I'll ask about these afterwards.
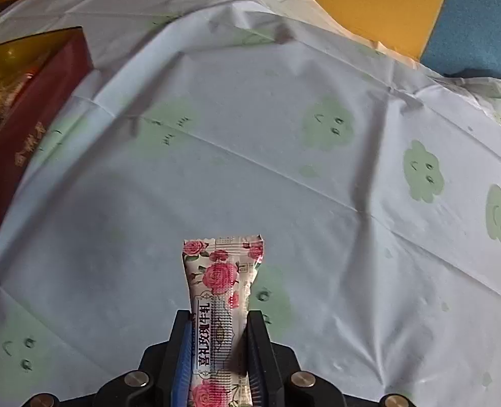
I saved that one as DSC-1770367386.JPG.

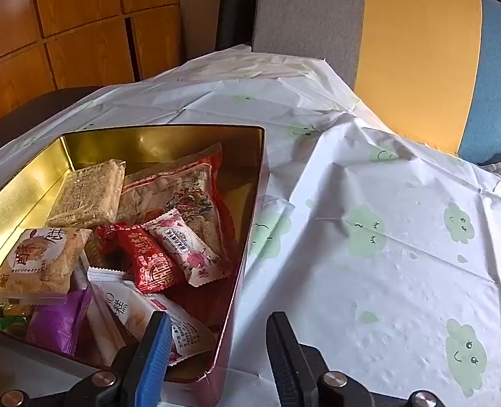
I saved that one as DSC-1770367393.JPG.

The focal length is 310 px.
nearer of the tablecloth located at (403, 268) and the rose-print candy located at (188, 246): The rose-print candy.
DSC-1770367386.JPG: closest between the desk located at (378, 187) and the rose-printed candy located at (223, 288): The rose-printed candy.
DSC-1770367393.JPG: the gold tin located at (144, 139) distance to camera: 14.1 inches.
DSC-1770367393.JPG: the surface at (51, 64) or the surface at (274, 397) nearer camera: The surface at (274, 397).
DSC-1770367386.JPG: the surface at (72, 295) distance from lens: 6.3 inches.
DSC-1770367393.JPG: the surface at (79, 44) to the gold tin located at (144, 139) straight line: 33.8 inches.
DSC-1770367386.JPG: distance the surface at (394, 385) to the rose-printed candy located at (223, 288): 5.3 inches.
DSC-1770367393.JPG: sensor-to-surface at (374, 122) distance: 31.5 inches.
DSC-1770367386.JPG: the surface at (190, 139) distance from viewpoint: 9.0 inches.
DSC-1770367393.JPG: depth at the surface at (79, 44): 34.7 inches.
